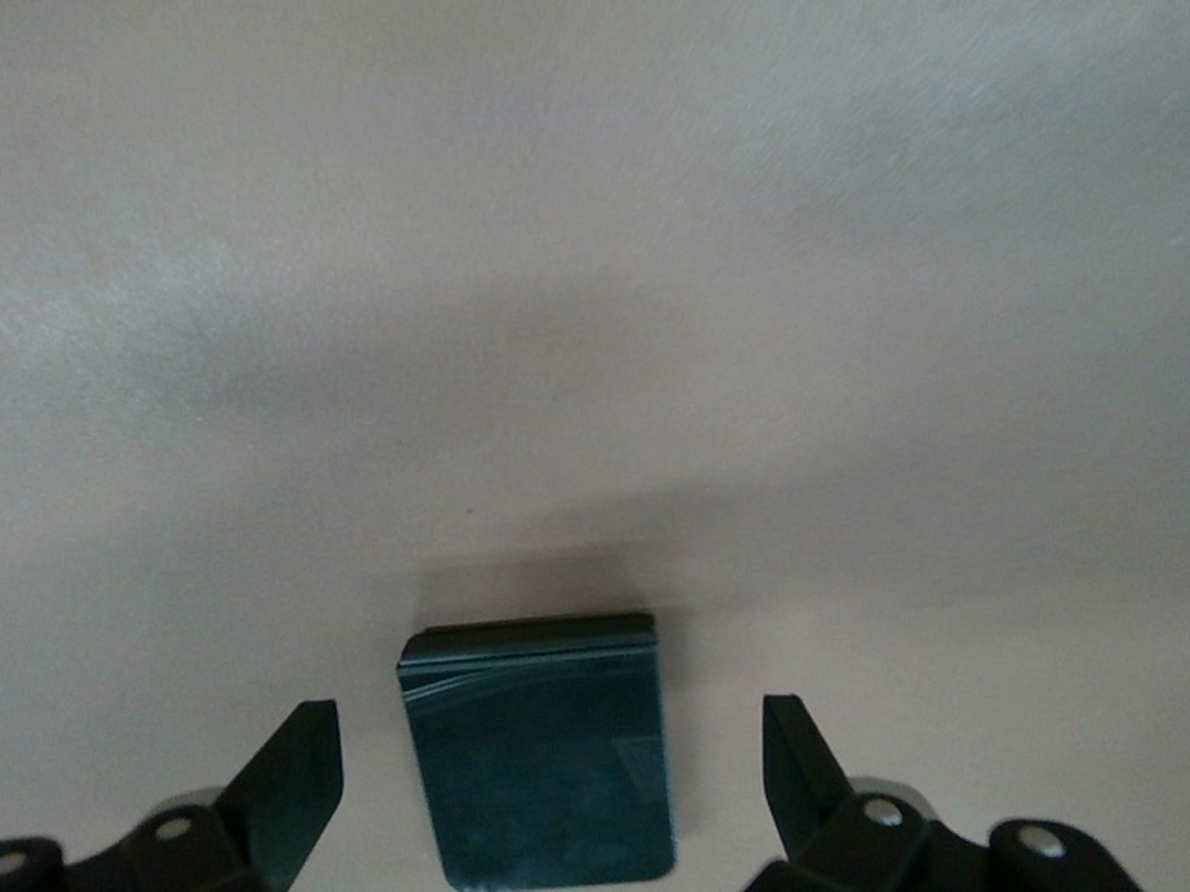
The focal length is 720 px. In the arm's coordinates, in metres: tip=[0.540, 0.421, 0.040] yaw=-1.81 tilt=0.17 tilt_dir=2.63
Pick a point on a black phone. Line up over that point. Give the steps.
Black phone: pixel (540, 762)
Where the gripper would land: (563, 638)
Error right in the picture ~ -0.007 m
Error up in the picture ~ -0.037 m
Picture right, in the arm's axes = (cos(yaw), sin(yaw)) = (cos(-1.81), sin(-1.81)) = (-0.237, -0.972)
Picture up, in the arm's axes = (-sin(yaw), cos(yaw)) = (0.972, -0.237)
Move = error right * picture right + error up * picture up = -0.007 * (-0.237, -0.972) + (-0.037) * (0.972, -0.237) = (-0.034, 0.016) m
Goal = tip + move = (0.540, 0.421) + (-0.034, 0.016) = (0.506, 0.437) m
Length of the move = sqrt((-0.034)**2 + 0.016**2) = 0.038 m
Already lined up (within 0.02 m)? 0.038 >= 0.02, so no
